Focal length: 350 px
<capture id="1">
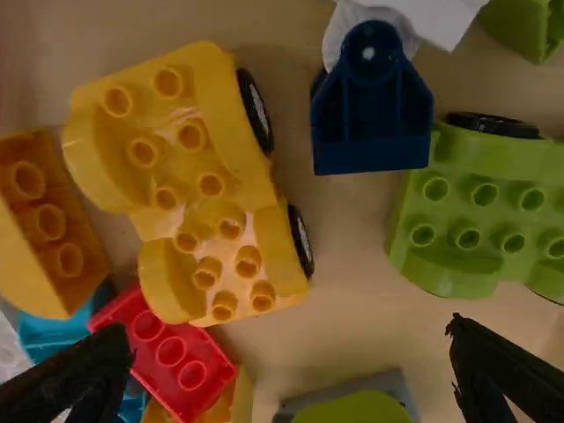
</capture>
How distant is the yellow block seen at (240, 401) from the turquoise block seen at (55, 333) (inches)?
In the real scene, the turquoise block seen at (55, 333) and the yellow block seen at (240, 401) are separated by 3.4 inches, point to point.

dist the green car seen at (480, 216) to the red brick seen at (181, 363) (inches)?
Taking depth into account, the green car seen at (480, 216) and the red brick seen at (181, 363) are 5.3 inches apart.

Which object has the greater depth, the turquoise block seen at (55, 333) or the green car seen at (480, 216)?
Comparing the green car seen at (480, 216) and the turquoise block seen at (55, 333), the more distant object is the turquoise block.

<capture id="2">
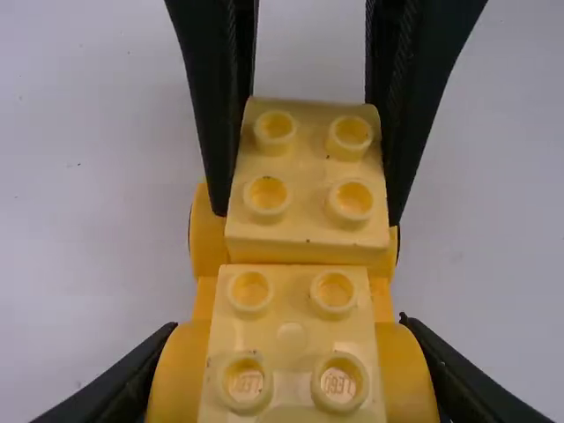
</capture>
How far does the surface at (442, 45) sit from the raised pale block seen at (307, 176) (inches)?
The Euclidean distance from the raised pale block seen at (307, 176) to the surface at (442, 45) measures 1.3 inches.

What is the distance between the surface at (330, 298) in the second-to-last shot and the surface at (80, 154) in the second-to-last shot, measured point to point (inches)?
Measured in 3D, the distance from the surface at (330, 298) in the second-to-last shot to the surface at (80, 154) in the second-to-last shot is 4.5 inches.

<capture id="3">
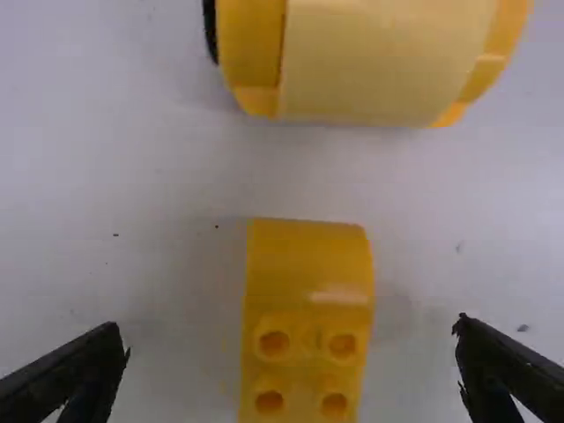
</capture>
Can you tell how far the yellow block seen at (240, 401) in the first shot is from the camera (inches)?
The camera is separated from the yellow block seen at (240, 401) in the first shot by 6.3 inches.

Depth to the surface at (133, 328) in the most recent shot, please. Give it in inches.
The estimated depth of the surface at (133, 328) in the most recent shot from the camera is 4.0 inches.

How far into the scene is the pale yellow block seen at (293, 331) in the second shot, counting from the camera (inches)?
The pale yellow block seen at (293, 331) in the second shot lies at roughly 2.4 inches from the camera.

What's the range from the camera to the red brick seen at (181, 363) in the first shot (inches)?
The red brick seen at (181, 363) in the first shot has a depth from the camera of 6.0 inches.

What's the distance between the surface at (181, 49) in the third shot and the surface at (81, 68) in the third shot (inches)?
The real-world distance between the surface at (181, 49) in the third shot and the surface at (81, 68) in the third shot is approximately 1.0 inches.

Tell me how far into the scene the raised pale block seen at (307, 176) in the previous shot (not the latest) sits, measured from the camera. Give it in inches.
The distance between the lens and the raised pale block seen at (307, 176) in the previous shot (not the latest) is 2.8 inches.

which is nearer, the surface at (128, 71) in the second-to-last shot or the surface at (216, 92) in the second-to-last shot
Of the surface at (128, 71) in the second-to-last shot and the surface at (216, 92) in the second-to-last shot, nearest the camera position is the surface at (216, 92) in the second-to-last shot.

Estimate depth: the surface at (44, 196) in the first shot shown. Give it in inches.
Judging by eye, the surface at (44, 196) in the first shot shown is 4.8 inches from the camera.

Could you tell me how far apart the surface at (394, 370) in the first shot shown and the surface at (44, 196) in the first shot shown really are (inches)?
As the crow flies, the surface at (394, 370) in the first shot shown to the surface at (44, 196) in the first shot shown is 6.9 inches.

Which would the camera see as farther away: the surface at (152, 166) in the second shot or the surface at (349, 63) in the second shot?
Comparing the surface at (349, 63) in the second shot and the surface at (152, 166) in the second shot, the more distant object is the surface at (349, 63) in the second shot.

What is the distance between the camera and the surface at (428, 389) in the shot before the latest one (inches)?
The surface at (428, 389) in the shot before the latest one appears at a camera distance of 2.4 inches.

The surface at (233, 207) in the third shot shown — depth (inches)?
The surface at (233, 207) in the third shot shown sits 3.8 inches from the camera.

